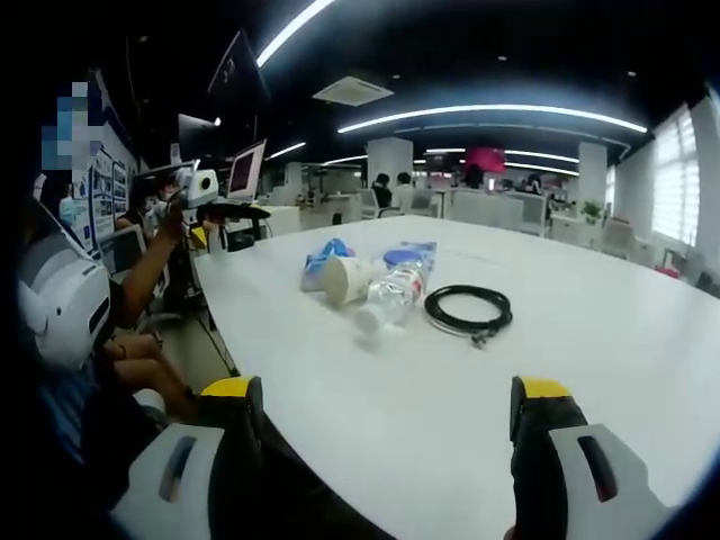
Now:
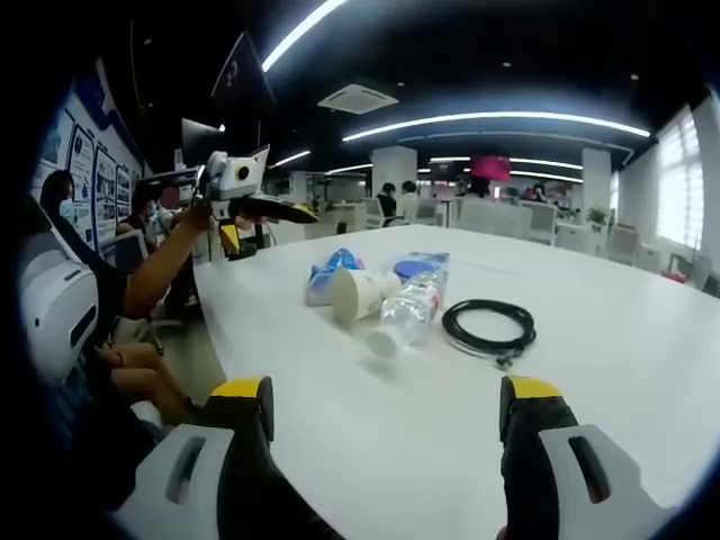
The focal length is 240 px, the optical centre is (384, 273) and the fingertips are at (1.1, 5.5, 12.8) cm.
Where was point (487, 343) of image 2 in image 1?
[465, 323]
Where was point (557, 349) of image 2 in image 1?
[536, 332]
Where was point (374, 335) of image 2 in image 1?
[360, 315]
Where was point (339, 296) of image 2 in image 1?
[331, 282]
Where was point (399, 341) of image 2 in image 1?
[382, 321]
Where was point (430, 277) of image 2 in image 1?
[414, 264]
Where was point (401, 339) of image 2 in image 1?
[384, 319]
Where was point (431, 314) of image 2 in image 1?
[413, 297]
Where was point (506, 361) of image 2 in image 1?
[481, 339]
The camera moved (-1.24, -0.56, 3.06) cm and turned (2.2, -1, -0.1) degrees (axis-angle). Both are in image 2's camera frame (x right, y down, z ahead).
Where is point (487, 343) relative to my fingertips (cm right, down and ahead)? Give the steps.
In image 1: (465, 323)
Lens distortion: too large to triangulate
Depth ≈ 24.9 cm
Right of the camera ≈ 11.8 cm
Down from the camera ≈ 8.0 cm
Offset = (right, down, depth) - fingertips = (11.8, 8.0, 24.9) - (1.1, 5.5, 12.8) = (10.7, 2.5, 12.1) cm
Between the fingers? no
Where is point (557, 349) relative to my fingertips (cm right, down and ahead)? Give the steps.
In image 1: (536, 332)
Lens distortion: too large to triangulate
Depth ≈ 23.3 cm
Right of the camera ≈ 21.7 cm
Down from the camera ≈ 9.5 cm
Offset = (right, down, depth) - fingertips = (21.7, 9.5, 23.3) - (1.1, 5.5, 12.8) = (20.6, 4.0, 10.5) cm
Between the fingers? no
